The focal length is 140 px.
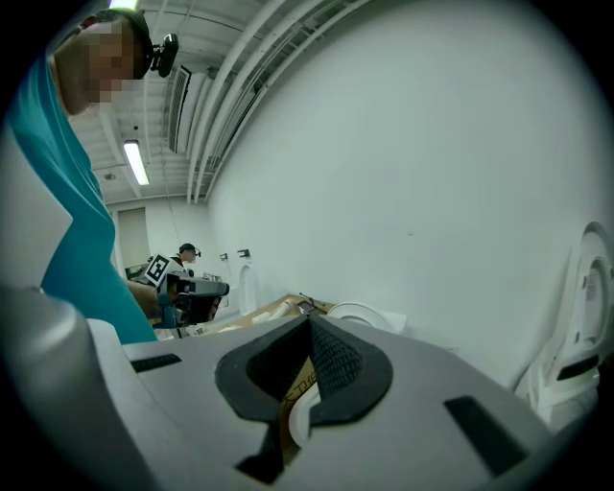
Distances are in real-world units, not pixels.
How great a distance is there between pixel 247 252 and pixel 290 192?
3.528ft

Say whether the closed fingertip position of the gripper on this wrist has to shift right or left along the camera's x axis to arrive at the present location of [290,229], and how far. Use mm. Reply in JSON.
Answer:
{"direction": "left", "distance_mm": 146}

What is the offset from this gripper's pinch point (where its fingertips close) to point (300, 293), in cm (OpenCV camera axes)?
(-6.9, 34.1, 102.2)

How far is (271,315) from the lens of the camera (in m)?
0.853

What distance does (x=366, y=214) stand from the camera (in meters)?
0.673

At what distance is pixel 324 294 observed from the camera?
3.147 ft

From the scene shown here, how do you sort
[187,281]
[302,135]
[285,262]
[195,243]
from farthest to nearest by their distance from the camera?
1. [195,243]
2. [285,262]
3. [302,135]
4. [187,281]

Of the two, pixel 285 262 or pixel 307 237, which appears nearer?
pixel 307 237

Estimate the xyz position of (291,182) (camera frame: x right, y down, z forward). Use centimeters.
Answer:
(-13.9, -45.7, 100.7)

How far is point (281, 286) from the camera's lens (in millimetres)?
1324

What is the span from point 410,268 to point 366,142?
0.627 meters

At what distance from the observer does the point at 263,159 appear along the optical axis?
1216 mm

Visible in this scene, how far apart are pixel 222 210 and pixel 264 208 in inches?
60.58

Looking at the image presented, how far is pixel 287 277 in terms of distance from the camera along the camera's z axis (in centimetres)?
123.1

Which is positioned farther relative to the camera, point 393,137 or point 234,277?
point 234,277

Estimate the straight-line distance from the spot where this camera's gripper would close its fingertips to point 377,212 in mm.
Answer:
652

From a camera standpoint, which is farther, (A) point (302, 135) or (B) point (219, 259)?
(B) point (219, 259)

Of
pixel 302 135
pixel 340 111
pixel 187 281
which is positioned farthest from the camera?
pixel 302 135

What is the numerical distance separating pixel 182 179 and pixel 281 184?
2.978 meters

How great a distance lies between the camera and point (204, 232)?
314.9 centimetres

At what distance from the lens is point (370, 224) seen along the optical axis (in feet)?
2.189

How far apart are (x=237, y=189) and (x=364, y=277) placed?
1814 mm

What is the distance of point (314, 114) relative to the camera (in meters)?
0.755

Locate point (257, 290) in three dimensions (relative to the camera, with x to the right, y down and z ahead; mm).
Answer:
(-428, 367, 1111)

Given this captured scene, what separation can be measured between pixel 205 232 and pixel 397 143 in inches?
157.79

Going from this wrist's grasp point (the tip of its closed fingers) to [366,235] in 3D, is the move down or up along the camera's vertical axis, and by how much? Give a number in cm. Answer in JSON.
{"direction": "up", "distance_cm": 10.1}

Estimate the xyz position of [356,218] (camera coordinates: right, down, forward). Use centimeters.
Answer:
(23.6, -13.7, 71.5)
